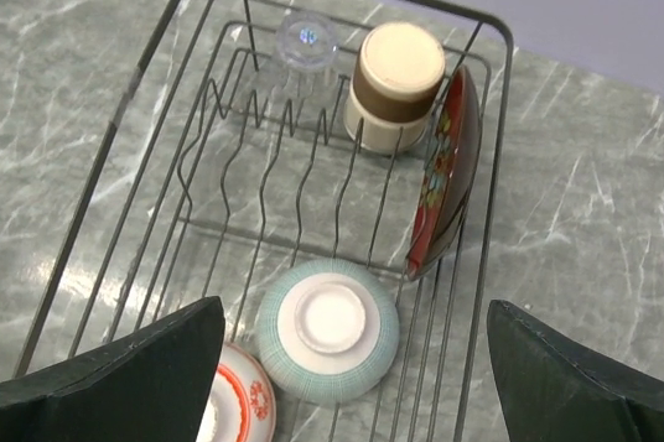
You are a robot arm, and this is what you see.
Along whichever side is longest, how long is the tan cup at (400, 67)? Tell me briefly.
Roughly 106 mm.
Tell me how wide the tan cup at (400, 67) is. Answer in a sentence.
It's about 63 mm across.
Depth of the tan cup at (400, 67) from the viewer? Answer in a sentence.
That's 358 mm.
